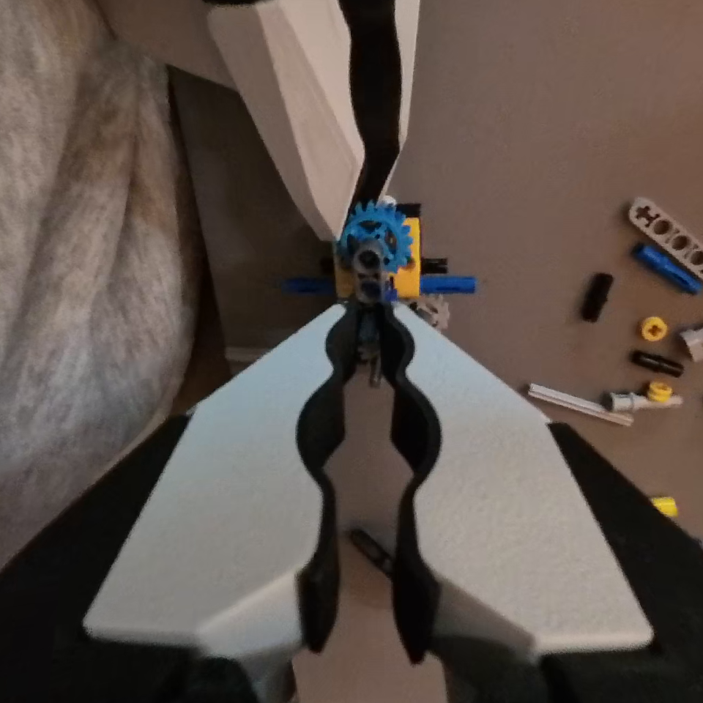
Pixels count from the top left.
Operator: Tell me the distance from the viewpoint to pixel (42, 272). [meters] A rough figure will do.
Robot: about 0.15 m
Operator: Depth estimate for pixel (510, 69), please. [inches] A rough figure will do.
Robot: about 7 in
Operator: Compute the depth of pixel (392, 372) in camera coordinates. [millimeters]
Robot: about 129 mm
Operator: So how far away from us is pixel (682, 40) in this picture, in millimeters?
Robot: about 156 mm
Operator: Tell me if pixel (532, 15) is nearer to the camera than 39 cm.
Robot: yes
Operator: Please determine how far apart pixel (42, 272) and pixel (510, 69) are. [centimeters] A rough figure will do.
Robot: about 14 cm
